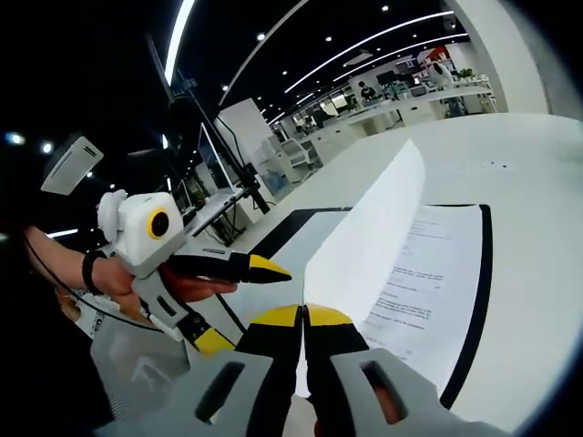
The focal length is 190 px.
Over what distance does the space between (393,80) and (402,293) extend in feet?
19.090

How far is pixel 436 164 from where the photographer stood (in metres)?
0.358

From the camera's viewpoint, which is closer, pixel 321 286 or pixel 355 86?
pixel 321 286

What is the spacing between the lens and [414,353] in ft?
0.369

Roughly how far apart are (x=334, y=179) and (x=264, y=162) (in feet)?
12.747

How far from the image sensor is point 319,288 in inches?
5.18

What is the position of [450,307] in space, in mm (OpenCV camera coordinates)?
(142, 79, 126)

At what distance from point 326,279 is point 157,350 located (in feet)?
1.187

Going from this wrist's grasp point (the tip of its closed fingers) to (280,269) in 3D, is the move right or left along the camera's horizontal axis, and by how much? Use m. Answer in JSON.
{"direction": "left", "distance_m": 0.025}

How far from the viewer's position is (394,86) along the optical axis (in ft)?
12.390

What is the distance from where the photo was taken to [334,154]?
8.807 ft

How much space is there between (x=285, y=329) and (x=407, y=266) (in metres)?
0.179

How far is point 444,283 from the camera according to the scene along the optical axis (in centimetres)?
15.0

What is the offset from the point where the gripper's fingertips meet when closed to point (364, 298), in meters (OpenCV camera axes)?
(0.059, 0.011, 0.042)

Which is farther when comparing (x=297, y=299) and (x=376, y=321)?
(x=297, y=299)

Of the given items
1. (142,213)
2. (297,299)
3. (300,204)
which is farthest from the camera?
(300,204)

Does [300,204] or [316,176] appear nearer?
[300,204]

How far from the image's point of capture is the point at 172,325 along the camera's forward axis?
11.2 cm

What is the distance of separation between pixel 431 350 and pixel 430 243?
0.139m

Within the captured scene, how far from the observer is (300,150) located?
124.61 inches

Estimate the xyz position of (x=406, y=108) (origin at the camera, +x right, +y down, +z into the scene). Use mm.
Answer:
(1216, -1288, 1648)

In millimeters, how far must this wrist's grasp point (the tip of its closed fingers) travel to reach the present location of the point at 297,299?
136

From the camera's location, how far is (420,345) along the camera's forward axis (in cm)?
11.5

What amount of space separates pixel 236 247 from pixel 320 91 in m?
5.896

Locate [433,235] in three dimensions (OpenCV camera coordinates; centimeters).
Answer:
(17.7, 1.7, 21.0)

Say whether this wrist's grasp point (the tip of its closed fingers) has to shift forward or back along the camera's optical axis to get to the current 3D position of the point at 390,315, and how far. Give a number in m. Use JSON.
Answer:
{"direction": "forward", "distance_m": 0.035}

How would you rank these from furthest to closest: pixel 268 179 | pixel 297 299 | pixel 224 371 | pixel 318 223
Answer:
pixel 268 179 > pixel 318 223 > pixel 297 299 > pixel 224 371
